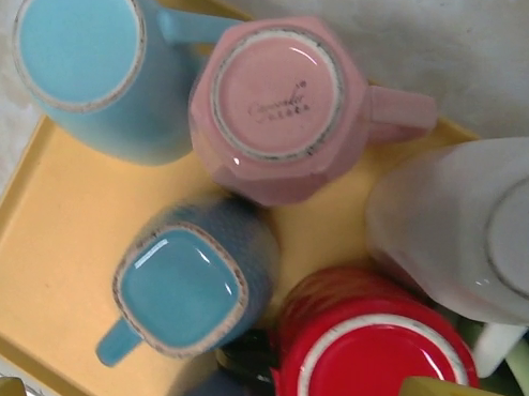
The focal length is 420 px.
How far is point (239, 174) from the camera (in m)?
0.157
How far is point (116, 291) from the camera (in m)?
0.170
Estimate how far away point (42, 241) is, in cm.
28.3
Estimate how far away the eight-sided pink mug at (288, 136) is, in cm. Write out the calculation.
Real size ≈ 6.3 cm
Opposite edges: (246, 196), (346, 54)
Size in pixels = sqrt((346 - 246)^2 + (196 - 54)^2) = 174 px
Depth = focal length * real size / size in pixels = 420 * 6.3 / 174 = 15.2 cm
